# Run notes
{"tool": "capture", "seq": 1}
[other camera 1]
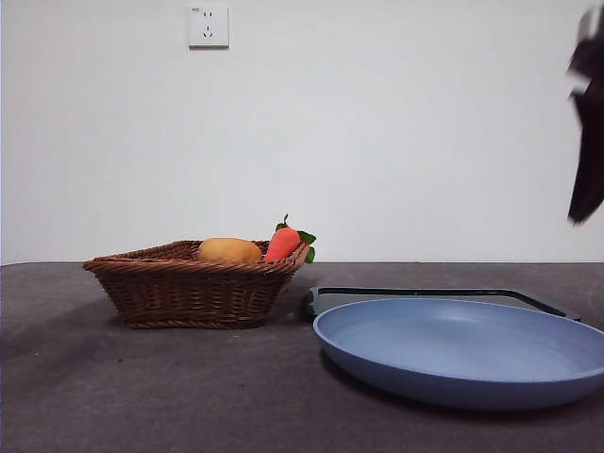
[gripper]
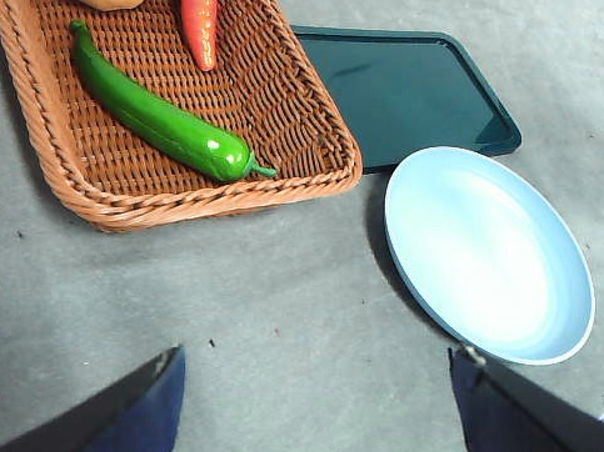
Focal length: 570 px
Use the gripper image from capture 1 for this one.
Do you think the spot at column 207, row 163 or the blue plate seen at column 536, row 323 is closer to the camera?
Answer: the spot at column 207, row 163
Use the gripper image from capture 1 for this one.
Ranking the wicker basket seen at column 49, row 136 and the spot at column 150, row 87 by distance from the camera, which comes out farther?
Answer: the spot at column 150, row 87
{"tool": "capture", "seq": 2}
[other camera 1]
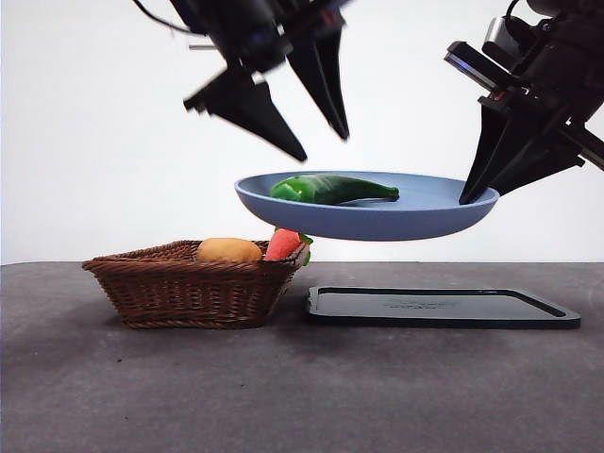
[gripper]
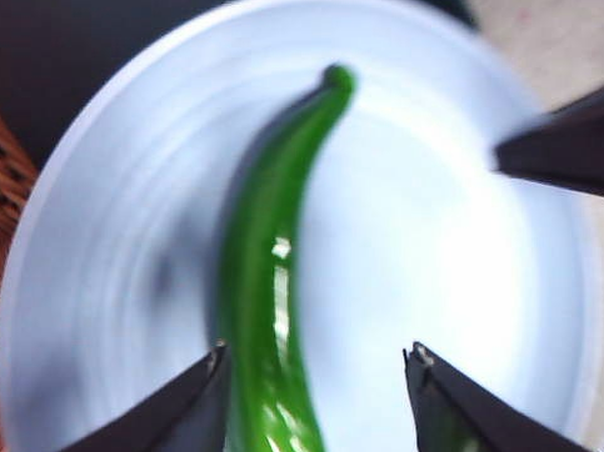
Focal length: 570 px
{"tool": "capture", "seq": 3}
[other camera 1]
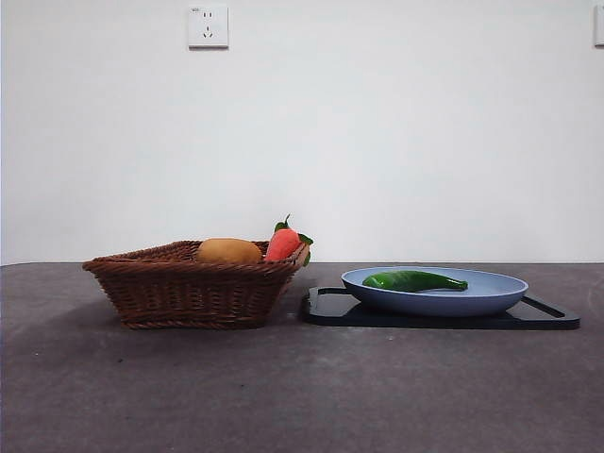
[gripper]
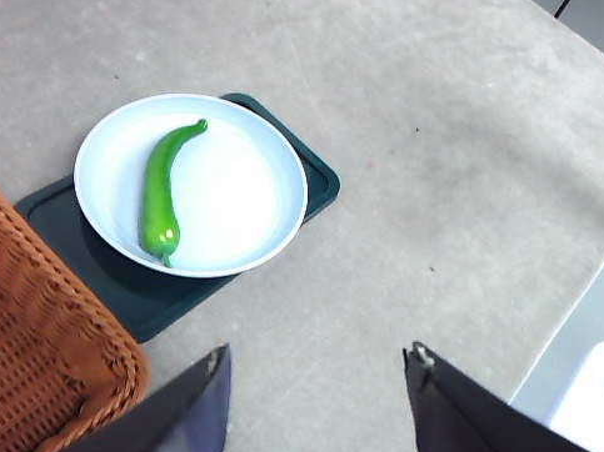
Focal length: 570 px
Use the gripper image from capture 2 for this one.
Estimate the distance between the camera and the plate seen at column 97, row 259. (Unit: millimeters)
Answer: roughly 185 mm
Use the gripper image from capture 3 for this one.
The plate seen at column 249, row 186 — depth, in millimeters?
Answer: roughly 551 mm
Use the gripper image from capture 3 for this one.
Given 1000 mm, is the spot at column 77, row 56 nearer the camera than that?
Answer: yes
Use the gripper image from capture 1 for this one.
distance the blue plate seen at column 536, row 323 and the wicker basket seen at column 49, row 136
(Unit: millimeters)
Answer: roughly 375 mm
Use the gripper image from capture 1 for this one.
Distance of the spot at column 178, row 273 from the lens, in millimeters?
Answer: roughly 349 mm
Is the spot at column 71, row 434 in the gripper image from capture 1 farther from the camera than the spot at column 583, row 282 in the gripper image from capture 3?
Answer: no
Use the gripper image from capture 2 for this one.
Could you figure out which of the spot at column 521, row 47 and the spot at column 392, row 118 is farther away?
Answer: the spot at column 521, row 47
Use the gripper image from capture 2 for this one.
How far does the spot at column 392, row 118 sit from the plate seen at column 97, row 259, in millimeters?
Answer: roughly 119 mm
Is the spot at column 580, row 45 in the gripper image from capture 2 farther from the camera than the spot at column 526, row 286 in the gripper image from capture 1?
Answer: no
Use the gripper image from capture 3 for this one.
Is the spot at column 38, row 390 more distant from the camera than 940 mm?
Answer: no
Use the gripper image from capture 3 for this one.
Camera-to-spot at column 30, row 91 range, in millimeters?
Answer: roughly 561 mm
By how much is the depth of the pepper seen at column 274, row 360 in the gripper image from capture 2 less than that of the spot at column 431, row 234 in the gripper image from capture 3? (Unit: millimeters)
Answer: 392 mm
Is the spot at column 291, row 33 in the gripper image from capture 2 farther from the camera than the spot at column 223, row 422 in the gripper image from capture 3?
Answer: yes
